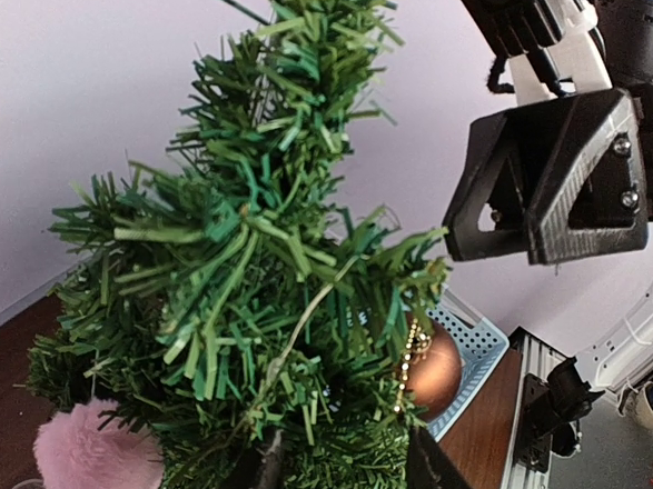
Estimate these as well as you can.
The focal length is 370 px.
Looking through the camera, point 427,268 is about 9 cm away.
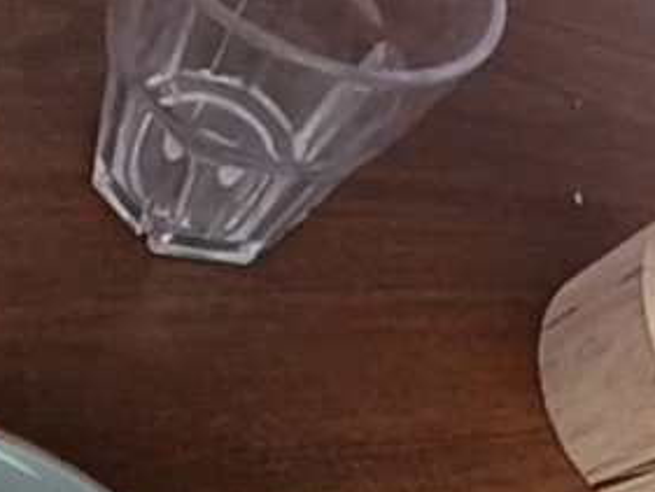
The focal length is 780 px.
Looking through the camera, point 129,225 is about 20 cm away.
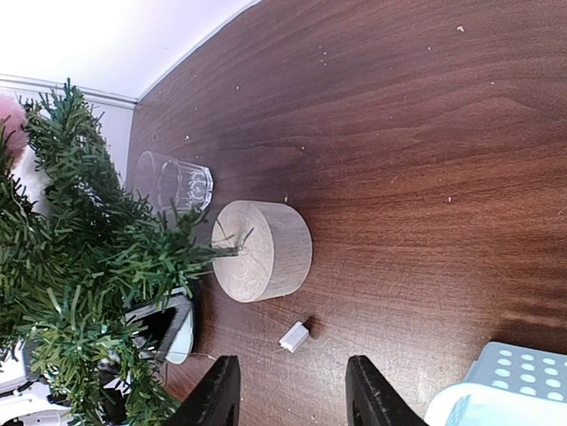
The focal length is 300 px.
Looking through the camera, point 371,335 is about 23 cm away.
